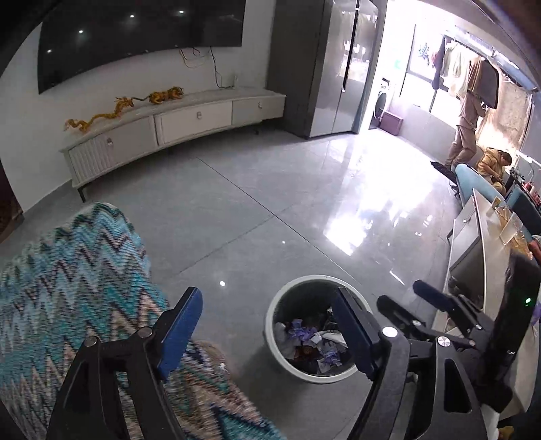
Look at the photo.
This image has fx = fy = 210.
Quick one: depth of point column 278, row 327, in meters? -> Somewhere near 0.435 meters.
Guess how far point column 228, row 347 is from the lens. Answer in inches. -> Maybe 22.6 inches.
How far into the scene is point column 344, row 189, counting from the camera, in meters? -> Point column 344, row 189 sits about 1.248 meters away.
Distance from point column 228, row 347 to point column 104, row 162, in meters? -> That's roughly 1.227 meters.
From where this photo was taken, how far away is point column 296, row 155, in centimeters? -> Depth: 148.5 centimeters.
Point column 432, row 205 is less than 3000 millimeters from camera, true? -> Yes
